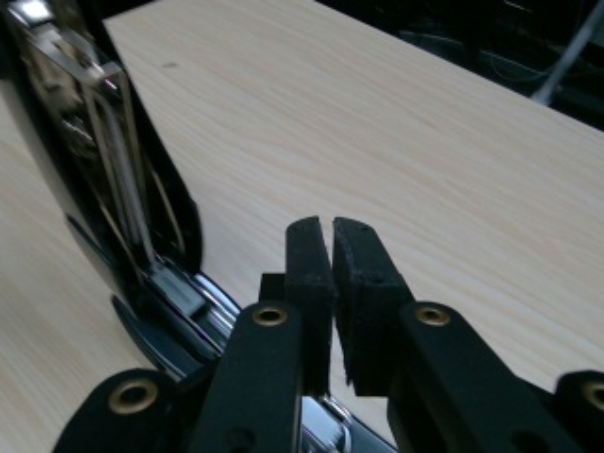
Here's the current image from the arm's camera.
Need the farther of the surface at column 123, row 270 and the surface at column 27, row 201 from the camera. the surface at column 27, row 201
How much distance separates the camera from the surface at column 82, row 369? approx. 21.2 cm
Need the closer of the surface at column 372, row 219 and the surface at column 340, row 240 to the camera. the surface at column 340, row 240
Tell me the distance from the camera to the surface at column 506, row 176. approx. 34.1 cm
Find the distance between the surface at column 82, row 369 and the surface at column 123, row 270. approx. 7.2 cm
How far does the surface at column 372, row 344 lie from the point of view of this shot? approx. 7.9 cm
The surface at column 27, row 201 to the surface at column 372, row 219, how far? approx. 24.0 cm
